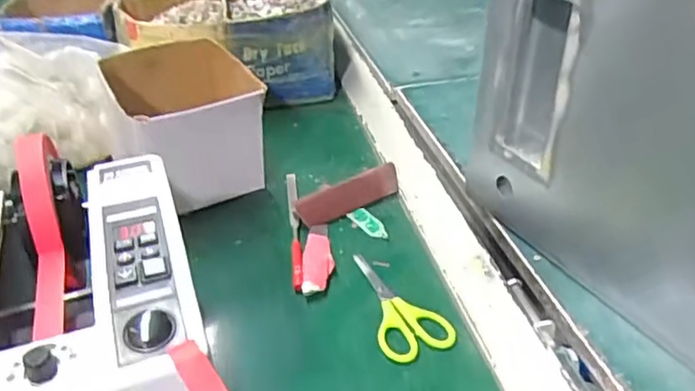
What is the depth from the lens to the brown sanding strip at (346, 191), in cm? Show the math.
Edges: (297, 216), (397, 175)
True size across the line of sight ≈ 10.9 cm
Size in the image = √((397 − 297)² + (216 − 175)²) = 108 px
Focal length ≈ 660 px
Depth = focal length × true size ÷ size in the image = 660 × 10.9 ÷ 108 = 66.6 cm
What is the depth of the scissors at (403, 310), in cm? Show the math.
Edges: (352, 256), (456, 335)
True size across the line of sight ≈ 11.0 cm
Size in the image = √((456 − 352)² + (335 − 256)²) = 131 px
Depth = focal length × true size ÷ size in the image = 660 × 11.0 ÷ 131 = 55.4 cm
